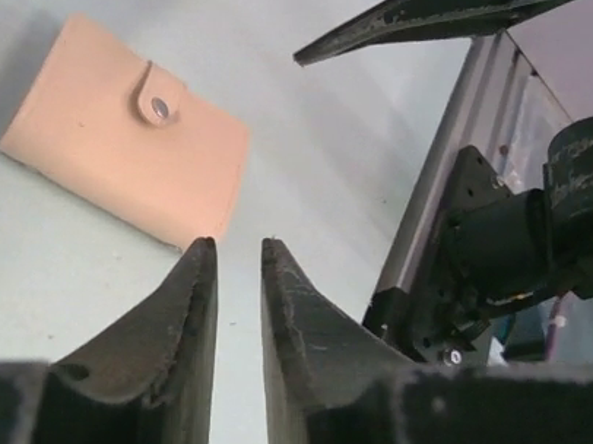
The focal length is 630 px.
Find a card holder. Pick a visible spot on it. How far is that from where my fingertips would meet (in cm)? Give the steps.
Where the fingertips would meet: pixel (237, 251), depth: about 14.9 cm
Card holder: pixel (114, 130), depth: about 26.9 cm
Ahead = object depth - fingertip depth = 26.9 - 14.9 = 12.0 cm
Right of the fingertips: about -5.4 cm
Down from the fingertips: about -3.7 cm
Distance = sqrt(ahead^2 + right^2 + down^2) = sqrt(12.0^2 + (-5.4)^2 + (-3.7)^2) = 13.7 cm
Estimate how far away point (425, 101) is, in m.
0.493
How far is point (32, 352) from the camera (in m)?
0.238
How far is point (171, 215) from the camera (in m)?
0.276
